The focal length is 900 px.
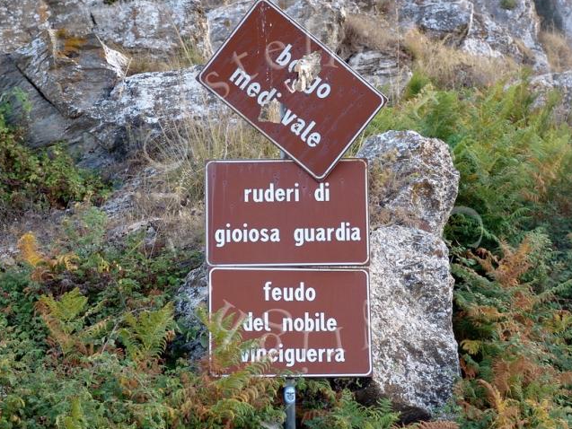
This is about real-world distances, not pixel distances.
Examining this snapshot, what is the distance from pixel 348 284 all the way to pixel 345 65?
1192mm

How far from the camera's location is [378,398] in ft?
17.4

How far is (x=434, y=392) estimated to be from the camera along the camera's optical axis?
216 inches

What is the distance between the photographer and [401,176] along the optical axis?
693 cm

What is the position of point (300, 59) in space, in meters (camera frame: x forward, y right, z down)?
(4.92, 0.08, -0.85)

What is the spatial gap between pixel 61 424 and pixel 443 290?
277cm

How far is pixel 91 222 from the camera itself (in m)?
6.52

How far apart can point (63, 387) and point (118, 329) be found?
0.82m

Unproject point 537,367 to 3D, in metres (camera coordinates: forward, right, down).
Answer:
(5.57, 1.56, 0.95)

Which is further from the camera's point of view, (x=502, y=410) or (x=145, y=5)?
(x=145, y=5)

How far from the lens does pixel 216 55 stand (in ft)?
16.0

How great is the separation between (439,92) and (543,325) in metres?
3.33

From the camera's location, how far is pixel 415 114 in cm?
872

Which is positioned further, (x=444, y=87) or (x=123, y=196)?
(x=444, y=87)

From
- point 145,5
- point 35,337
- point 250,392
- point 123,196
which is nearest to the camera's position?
point 250,392

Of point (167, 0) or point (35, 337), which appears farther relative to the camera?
point (167, 0)

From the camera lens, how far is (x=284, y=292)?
4784mm

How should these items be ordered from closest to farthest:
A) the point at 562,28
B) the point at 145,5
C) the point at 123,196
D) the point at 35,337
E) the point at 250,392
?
the point at 250,392 < the point at 35,337 < the point at 123,196 < the point at 145,5 < the point at 562,28

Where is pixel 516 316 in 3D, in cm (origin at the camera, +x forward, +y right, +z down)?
(637, 164, 72)

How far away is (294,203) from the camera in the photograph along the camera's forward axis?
192 inches

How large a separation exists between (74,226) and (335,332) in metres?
3.06

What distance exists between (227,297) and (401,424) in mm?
1394

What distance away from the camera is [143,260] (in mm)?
6351
